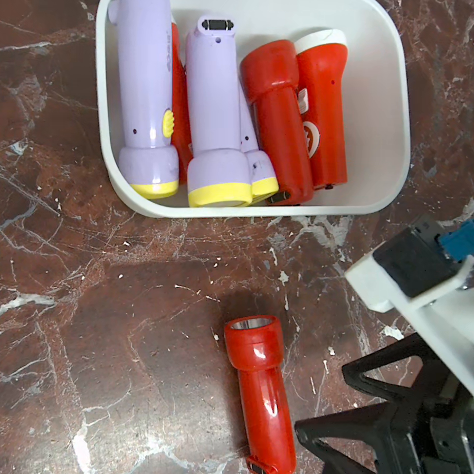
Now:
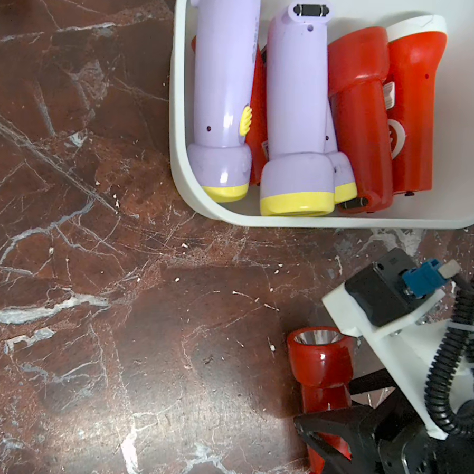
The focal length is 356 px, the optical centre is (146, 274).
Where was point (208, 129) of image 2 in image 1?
[134, 132]
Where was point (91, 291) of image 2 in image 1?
[37, 290]
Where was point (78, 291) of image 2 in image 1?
[24, 291]
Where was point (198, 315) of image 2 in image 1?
[143, 309]
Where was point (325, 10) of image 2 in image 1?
[230, 25]
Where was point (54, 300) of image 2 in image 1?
[0, 300]
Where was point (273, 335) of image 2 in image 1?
[216, 325]
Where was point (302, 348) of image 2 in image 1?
[236, 335]
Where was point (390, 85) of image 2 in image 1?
[303, 91]
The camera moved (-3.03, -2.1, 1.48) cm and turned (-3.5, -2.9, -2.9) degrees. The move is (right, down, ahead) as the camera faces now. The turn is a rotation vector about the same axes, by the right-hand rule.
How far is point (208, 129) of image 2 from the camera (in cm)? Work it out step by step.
Same point in image 1: (134, 132)
Lens distortion: small, but non-square pixels can throw off triangulation
Depth ≈ 22.6 cm
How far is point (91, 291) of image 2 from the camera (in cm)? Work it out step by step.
Same point in image 1: (37, 290)
Lens distortion: small
Without the rotation = (37, 290) rotated by (3.5, 2.9, 2.9) degrees = (56, 263)
Shift in x = 56 − 91 = -35 px
Pixels from centre = 56 − 146 = -90 px
Depth = (focal length × move right − pixels from centre × move ahead) / shift = (356 × (-3.03) − (-90) × 1.48) / (-35) = (-1078.68 − (-133.2)) / (-35) = -945.48 / (-35) = 27.0 cm
